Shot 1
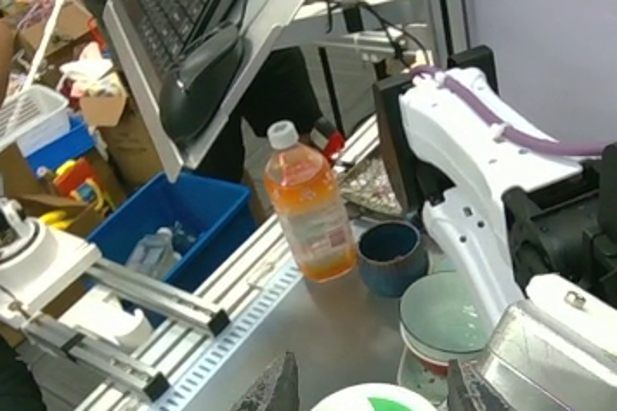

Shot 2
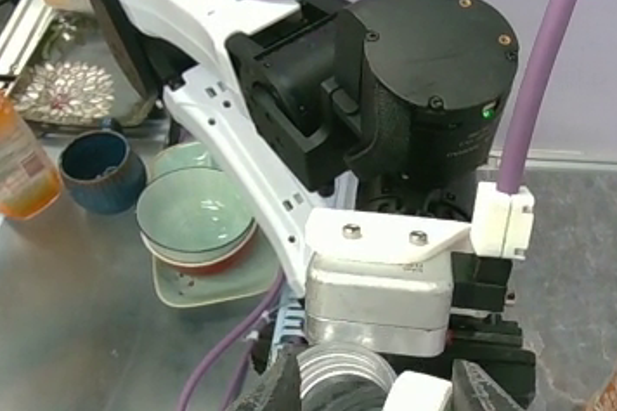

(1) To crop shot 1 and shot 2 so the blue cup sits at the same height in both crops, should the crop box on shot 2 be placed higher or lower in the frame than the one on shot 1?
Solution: higher
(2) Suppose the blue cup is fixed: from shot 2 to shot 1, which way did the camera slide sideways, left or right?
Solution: left
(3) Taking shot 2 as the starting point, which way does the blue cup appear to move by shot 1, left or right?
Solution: right
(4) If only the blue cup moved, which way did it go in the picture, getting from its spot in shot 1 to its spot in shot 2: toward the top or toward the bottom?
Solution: toward the top
